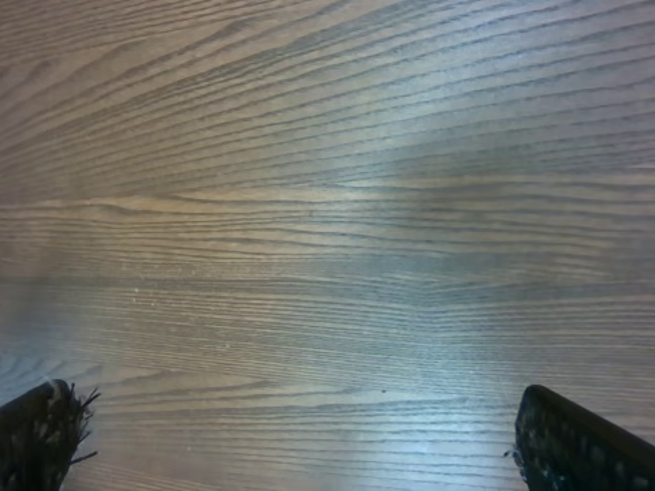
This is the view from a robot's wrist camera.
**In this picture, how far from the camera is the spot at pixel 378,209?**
about 314 mm

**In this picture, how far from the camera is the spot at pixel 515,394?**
about 321 mm

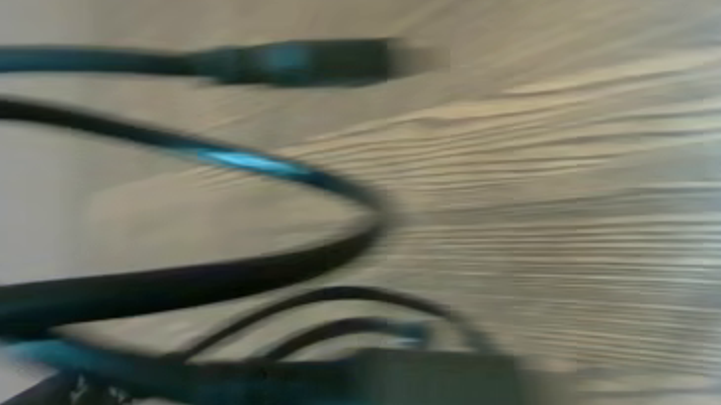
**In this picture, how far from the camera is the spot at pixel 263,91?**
about 625 mm

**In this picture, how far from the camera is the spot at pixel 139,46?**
about 890 mm

